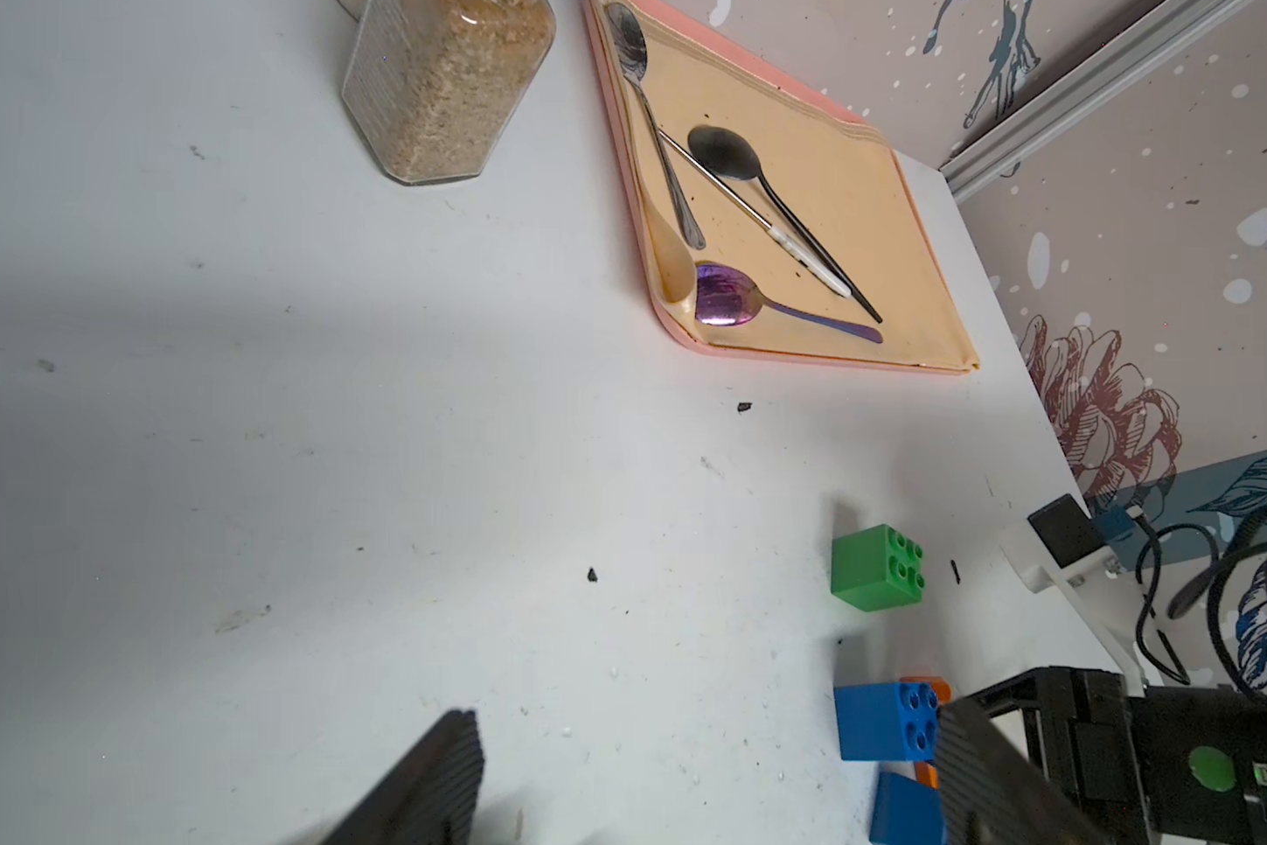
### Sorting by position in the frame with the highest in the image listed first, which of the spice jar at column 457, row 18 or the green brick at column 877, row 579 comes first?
The spice jar.

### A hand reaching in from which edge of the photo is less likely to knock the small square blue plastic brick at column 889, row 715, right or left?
Left.

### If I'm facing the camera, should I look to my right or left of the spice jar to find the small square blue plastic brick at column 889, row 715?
Left.

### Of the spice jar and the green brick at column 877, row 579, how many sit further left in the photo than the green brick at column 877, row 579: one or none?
One.

